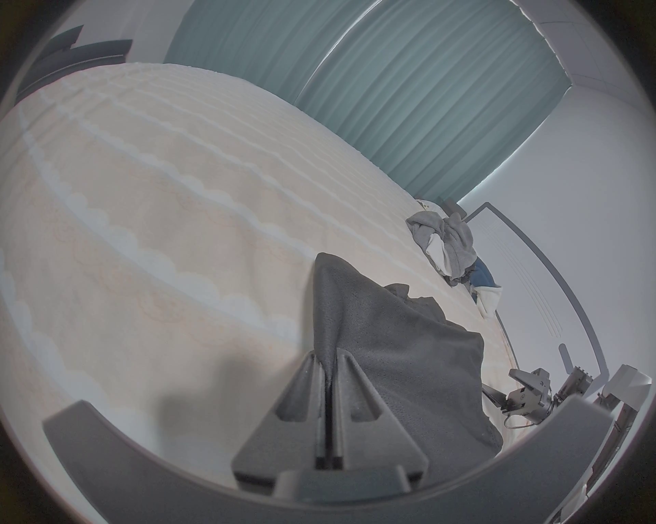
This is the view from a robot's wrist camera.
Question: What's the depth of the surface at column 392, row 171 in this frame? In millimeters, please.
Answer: 1411 mm

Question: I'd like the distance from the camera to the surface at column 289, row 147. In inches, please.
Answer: 11.7 in

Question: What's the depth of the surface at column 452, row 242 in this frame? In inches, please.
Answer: 15.8 in

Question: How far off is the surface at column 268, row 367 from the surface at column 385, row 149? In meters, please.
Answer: 1.653 m

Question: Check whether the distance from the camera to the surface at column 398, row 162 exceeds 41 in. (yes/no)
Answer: yes

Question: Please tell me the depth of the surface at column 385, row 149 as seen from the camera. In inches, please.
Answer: 50.9 in

